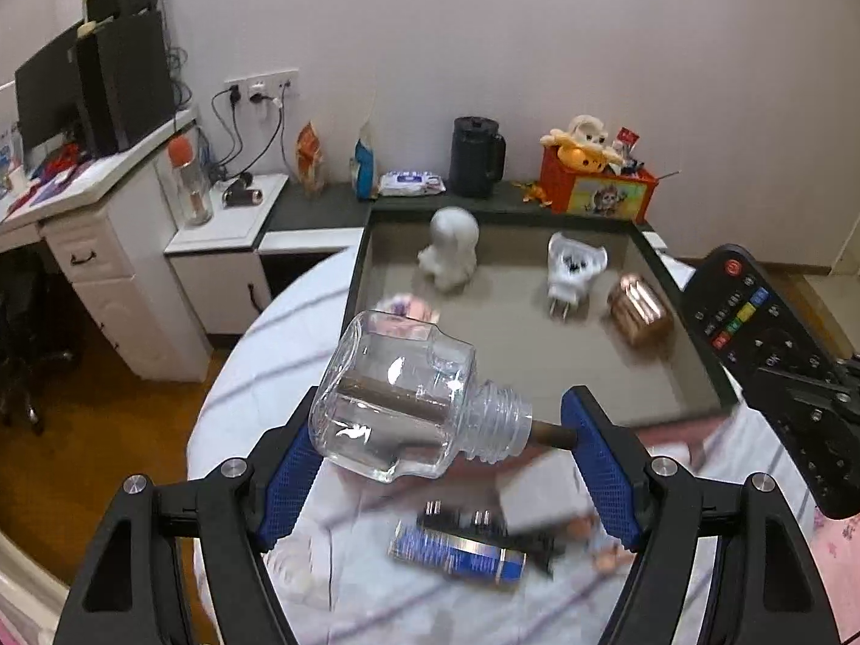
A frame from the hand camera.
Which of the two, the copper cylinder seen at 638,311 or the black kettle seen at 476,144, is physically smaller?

copper cylinder

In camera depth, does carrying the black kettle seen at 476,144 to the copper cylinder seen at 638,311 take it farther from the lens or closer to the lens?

closer

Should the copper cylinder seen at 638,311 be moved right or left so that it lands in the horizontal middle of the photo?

left

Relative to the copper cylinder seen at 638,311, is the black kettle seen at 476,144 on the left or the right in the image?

left

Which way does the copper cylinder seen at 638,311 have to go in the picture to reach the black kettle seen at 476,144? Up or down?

up

